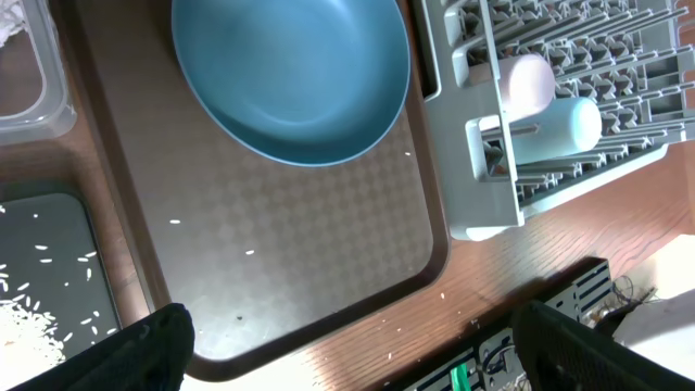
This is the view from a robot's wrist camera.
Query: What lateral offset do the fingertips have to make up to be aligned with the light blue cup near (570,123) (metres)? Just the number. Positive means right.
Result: 0.222
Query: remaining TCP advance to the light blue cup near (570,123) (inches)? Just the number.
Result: 10.9
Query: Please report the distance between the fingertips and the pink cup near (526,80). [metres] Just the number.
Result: 0.317
